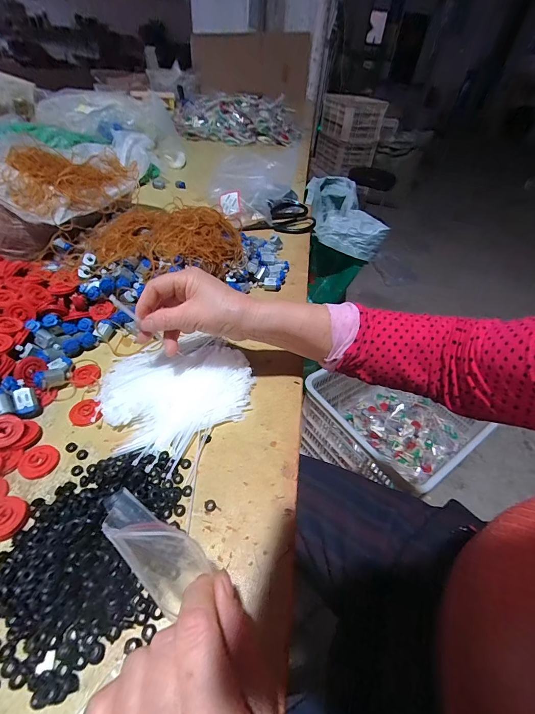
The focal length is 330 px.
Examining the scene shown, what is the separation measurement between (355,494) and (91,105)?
134.7 cm

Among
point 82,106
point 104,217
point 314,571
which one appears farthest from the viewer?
point 82,106

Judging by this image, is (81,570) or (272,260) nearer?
(81,570)

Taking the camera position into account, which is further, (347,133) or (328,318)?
(347,133)

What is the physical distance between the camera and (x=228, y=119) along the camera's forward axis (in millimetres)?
1288

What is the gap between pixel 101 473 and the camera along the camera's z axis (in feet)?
0.99

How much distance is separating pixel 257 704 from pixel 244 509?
136 mm

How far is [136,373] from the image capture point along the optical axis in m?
0.38

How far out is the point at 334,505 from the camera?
0.48 metres

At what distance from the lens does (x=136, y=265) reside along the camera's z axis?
481 millimetres

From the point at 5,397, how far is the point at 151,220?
12.71 inches

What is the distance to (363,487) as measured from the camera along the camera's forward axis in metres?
0.50

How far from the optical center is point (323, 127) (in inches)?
93.54

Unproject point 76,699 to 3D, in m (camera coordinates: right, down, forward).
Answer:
(-0.119, 0.213, 0.205)

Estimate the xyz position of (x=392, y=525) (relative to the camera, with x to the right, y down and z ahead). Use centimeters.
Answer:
(16.7, 22.5, 44.0)

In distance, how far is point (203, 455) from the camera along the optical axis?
0.33 m

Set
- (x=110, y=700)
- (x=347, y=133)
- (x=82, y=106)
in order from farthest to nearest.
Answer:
(x=347, y=133) > (x=82, y=106) > (x=110, y=700)

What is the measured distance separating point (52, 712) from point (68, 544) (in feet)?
0.30

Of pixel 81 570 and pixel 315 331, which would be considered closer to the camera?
pixel 81 570

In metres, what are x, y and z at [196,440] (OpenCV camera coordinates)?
(-0.072, 0.085, 0.337)

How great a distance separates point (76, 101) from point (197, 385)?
47.69 inches

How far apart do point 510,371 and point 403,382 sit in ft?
0.34

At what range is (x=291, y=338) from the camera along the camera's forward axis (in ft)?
1.14
